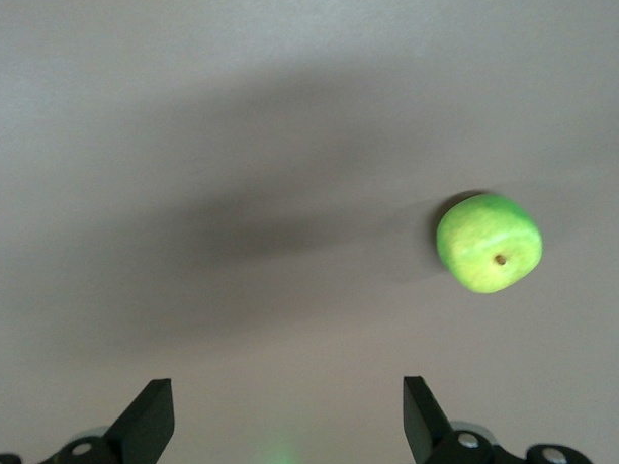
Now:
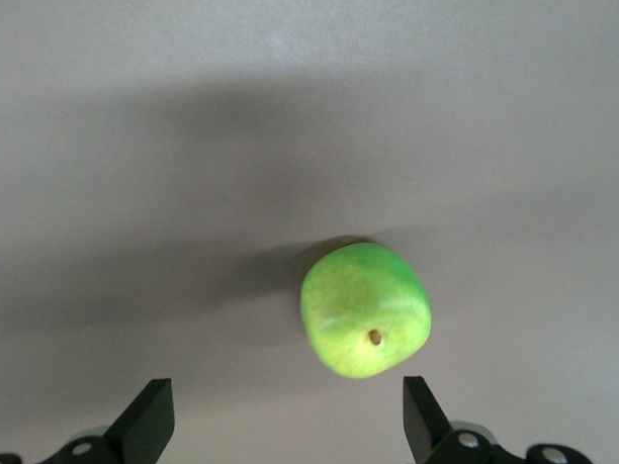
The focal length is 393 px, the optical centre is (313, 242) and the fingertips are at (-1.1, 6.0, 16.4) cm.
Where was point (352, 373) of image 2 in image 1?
[483, 288]
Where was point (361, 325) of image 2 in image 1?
[492, 250]
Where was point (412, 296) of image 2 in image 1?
[528, 227]
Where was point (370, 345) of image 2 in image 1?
[497, 265]
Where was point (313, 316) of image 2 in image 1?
[454, 246]
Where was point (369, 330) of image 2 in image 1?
[496, 254]
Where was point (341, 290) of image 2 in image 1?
[475, 226]
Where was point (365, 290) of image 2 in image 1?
[494, 224]
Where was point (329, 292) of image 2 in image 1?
[466, 228]
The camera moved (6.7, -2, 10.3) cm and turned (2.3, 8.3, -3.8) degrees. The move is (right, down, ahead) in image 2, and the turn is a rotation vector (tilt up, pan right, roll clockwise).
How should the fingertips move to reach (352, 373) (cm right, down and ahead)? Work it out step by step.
Match in image 1: (483, 288)
Lens distortion: small
Corrected for the turn = (483, 288) rotated by (-2.3, -8.3, 3.8) degrees = (416, 310)
Parallax in x = 416 - 352 = 64 px
Pixels from centre = 416 - 313 = 103 px
Depth = (focal length × move right - pixels from centre × move ahead) / parallax = (393 × 6.7 - 103 × 10.3) / 64 = (2633.1 - 1060.9) / 64 = 1572.2 / 64 = 24.6 cm
Right of the camera = (x - centre x) × depth / focal length = (352 - 313) × 24.6 / 393 = 2.4 cm
Down from the camera = (y - centre y) × depth / focal length = (373 - 242) × 24.6 / 393 = 8.2 cm
Offset = (right, down, depth) - fingertips = (2.4, 8.2, 24.6) - (-1.1, 6.0, 16.4) = (3.5, 2.2, 8.2) cm
Would closing now pinch that exact spot? no
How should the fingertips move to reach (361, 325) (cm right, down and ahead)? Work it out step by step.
Match in image 1: (492, 250)
Lens distortion: small
Corrected for the turn = (492, 250) rotated by (-2.3, -8.3, 3.8) degrees = (426, 274)
Parallax in x = 426 - 361 = 65 px
Pixels from centre = 426 - 313 = 113 px
Depth = (focal length × move right - pixels from centre × move ahead) / parallax = (393 × 6.7 - 113 × 10.3) / 65 = (2633.1 - 1163.9) / 65 = 1469.2 / 65 = 22.6 cm
Right of the camera = (x - centre x) × depth / focal length = (361 - 313) × 22.6 / 393 = 2.8 cm
Down from the camera = (y - centre y) × depth / focal length = (325 - 242) × 22.6 / 393 = 4.8 cm
Offset = (right, down, depth) - fingertips = (2.8, 4.8, 22.6) - (-1.1, 6.0, 16.4) = (3.9, -1.2, 6.2) cm
Would closing now pinch that exact spot? no
